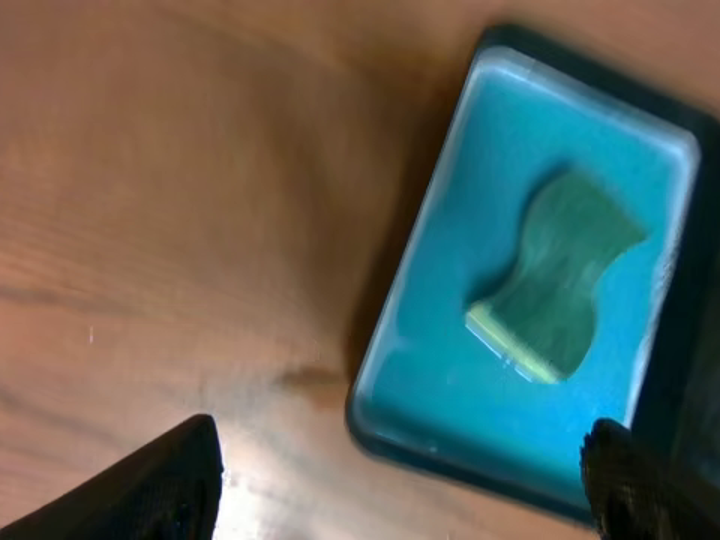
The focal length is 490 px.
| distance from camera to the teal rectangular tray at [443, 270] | 30.0cm |
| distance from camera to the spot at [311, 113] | 30.9cm |
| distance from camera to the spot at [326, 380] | 28.8cm |
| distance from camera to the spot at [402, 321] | 29.3cm |
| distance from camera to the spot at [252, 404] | 28.2cm |
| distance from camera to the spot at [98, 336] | 28.0cm |
